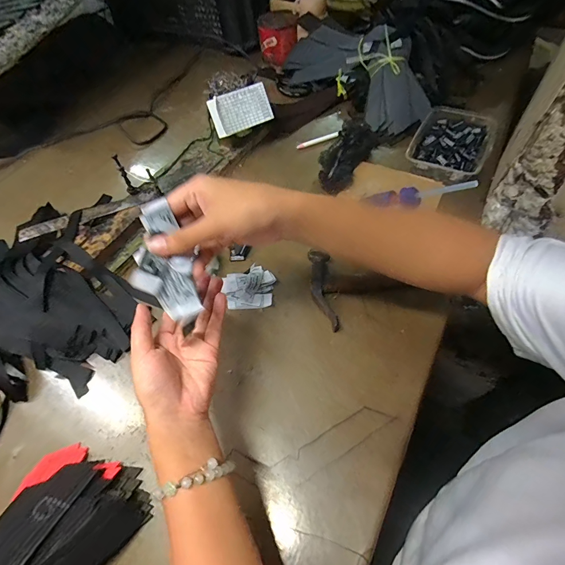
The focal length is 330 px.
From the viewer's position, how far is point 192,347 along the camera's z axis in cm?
32.7

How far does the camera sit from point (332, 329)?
445mm

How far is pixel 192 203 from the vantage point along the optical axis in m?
0.281

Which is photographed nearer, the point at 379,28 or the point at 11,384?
the point at 11,384

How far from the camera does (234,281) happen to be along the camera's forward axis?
46.6 centimetres

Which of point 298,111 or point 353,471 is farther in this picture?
point 298,111

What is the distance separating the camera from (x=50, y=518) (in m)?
0.310

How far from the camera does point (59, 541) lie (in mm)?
307

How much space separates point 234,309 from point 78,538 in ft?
0.931

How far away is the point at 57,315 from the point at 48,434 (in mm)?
144

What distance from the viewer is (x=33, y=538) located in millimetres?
301

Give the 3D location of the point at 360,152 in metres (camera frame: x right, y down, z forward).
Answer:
(0.136, -0.228, 0.586)

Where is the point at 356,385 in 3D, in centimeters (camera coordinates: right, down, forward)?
(8.9, 12.5, 40.4)

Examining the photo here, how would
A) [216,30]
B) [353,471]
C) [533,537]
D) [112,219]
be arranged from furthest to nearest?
[216,30] → [112,219] → [353,471] → [533,537]

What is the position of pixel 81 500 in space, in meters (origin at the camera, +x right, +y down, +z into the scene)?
(-0.195, 0.212, 0.324)

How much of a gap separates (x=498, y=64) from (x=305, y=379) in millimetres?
812

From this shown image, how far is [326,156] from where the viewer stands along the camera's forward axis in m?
0.592

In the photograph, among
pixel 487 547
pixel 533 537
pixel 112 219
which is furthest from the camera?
pixel 112 219

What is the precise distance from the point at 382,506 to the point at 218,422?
0.637ft

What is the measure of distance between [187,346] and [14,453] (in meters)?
0.267

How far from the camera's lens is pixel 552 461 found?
0.227 metres

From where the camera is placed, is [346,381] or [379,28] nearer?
[346,381]

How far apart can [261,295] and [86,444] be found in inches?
10.89
